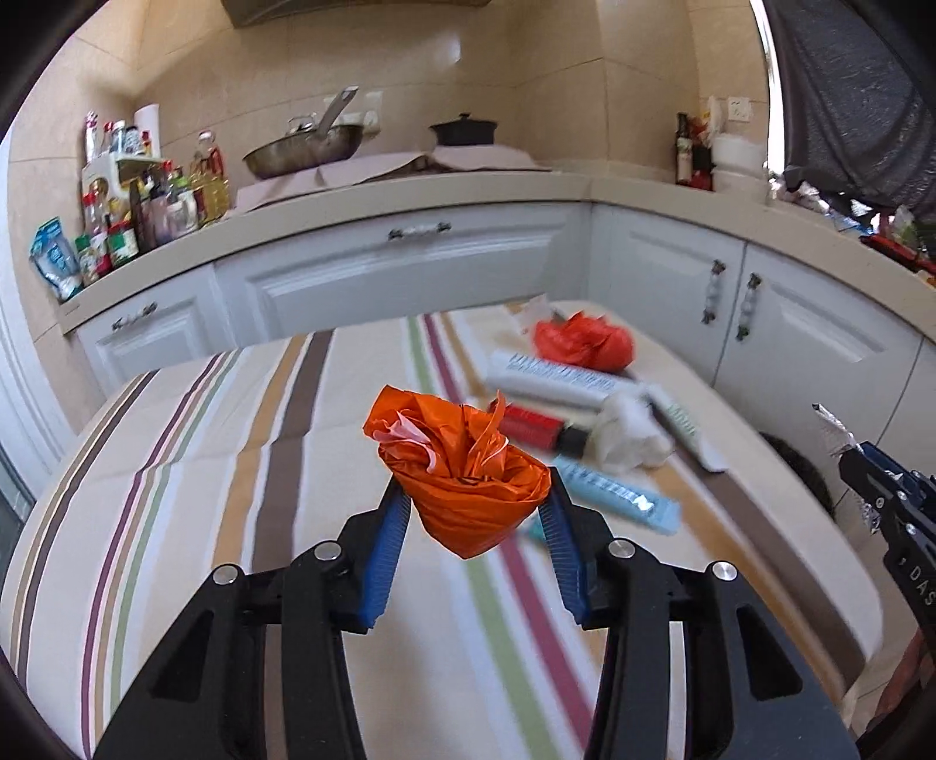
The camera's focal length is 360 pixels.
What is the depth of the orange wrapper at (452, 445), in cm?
10.5
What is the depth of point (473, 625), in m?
0.143
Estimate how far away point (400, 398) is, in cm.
10.5
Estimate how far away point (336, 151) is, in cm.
63.3
